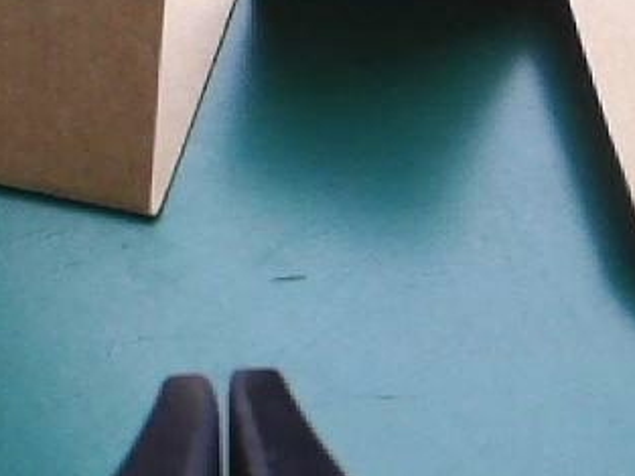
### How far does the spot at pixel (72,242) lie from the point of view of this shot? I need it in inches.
11in

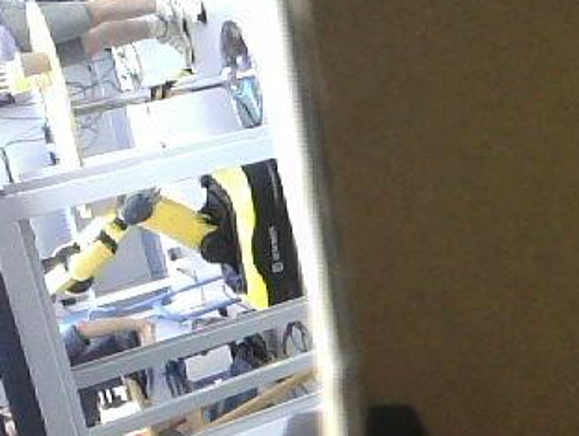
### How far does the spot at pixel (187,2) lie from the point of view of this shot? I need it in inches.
143in

